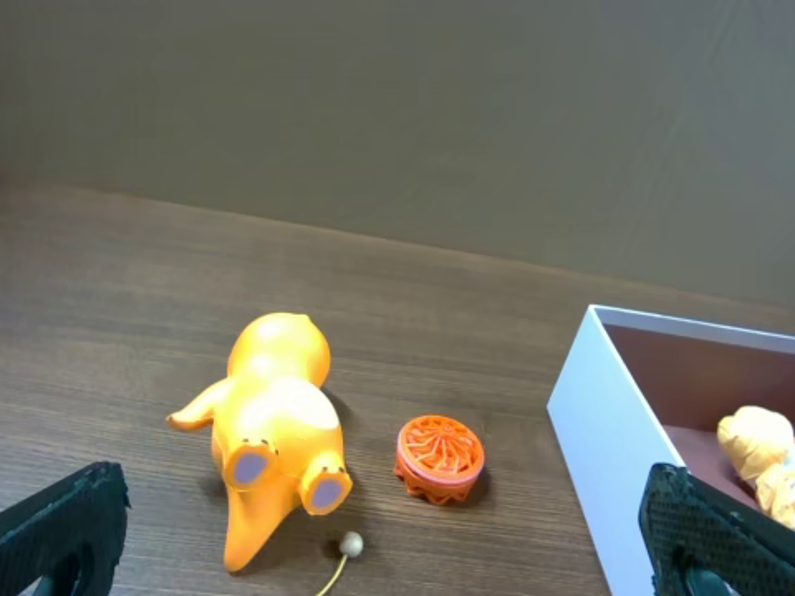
(1) If the small orange ridged disc seen at (x=439, y=466) tows the toy seen at (x=265, y=408) behind it, which way is the pair heading in the image, right or left?
Solution: right
(2) Using column numbers that increase to the right, is the column of the toy seen at (x=265, y=408) the bigger number compared with the small orange ridged disc seen at (x=439, y=466)?
Solution: no
